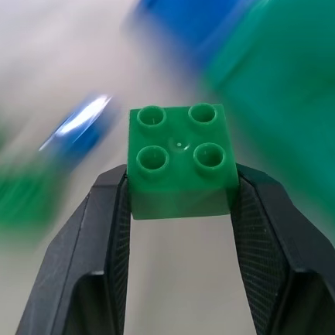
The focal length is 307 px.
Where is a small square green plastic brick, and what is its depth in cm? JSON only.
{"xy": [182, 161], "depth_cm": 8.9}
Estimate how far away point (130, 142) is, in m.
0.094
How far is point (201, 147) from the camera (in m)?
0.088
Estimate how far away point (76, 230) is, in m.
0.065
